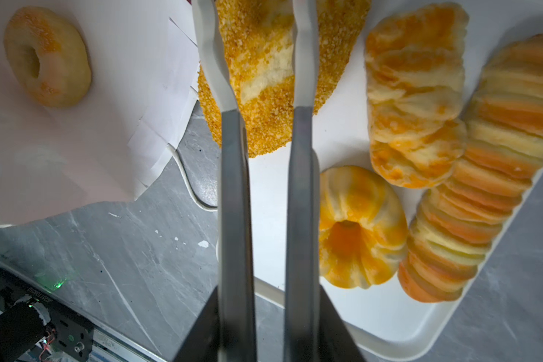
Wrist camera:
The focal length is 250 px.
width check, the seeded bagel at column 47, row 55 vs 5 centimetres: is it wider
Yes
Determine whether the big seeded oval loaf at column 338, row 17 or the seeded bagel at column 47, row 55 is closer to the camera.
The big seeded oval loaf is nearer the lens.
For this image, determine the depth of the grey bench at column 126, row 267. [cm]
33.2 centimetres from the camera.
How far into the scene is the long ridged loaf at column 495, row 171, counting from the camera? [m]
About 0.168 metres from the camera.
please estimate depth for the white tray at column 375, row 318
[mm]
I'd say 249 millimetres.
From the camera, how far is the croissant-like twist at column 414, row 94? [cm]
Estimated at 16.1 centimetres.
